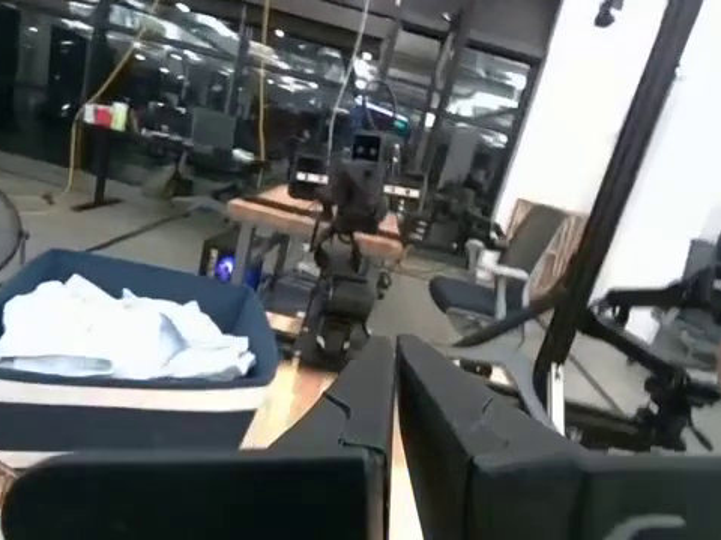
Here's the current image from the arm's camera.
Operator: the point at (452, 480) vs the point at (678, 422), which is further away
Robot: the point at (678, 422)
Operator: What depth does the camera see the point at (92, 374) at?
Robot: ~42.6 centimeters
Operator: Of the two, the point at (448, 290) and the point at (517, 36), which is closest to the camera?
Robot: the point at (448, 290)
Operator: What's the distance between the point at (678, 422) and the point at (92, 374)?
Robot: ~90.3 centimeters
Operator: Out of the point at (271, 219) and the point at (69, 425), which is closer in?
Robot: the point at (69, 425)
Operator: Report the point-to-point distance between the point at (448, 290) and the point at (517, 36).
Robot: ~288.5 centimeters
